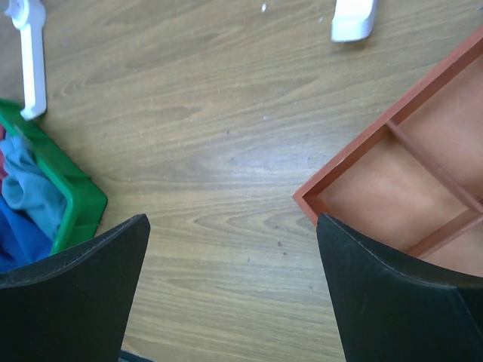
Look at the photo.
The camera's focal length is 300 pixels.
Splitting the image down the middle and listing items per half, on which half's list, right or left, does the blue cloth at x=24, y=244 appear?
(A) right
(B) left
B
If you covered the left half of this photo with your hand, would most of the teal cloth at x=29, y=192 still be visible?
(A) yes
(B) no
B
